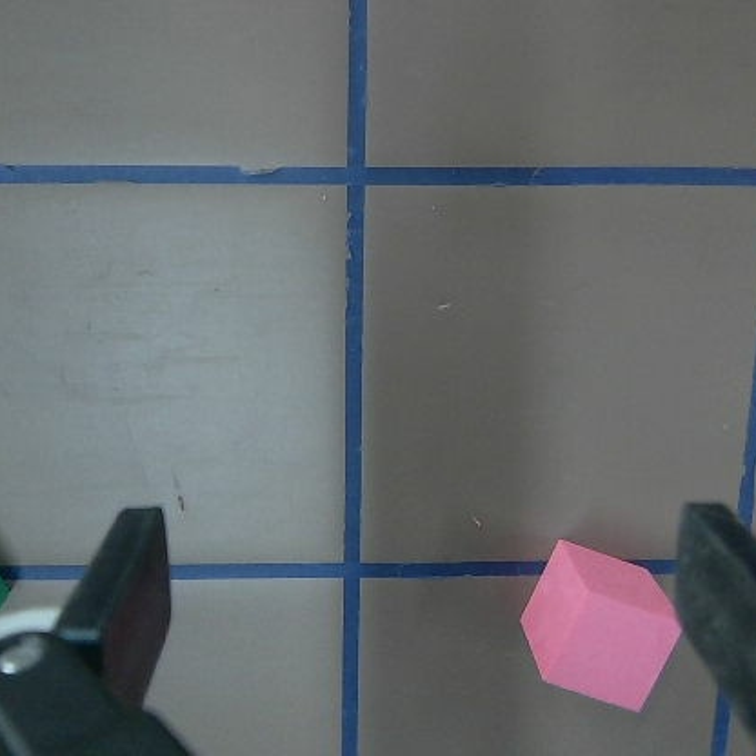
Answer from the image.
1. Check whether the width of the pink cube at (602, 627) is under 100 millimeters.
yes
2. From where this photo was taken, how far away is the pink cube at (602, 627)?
around 45.6 centimeters
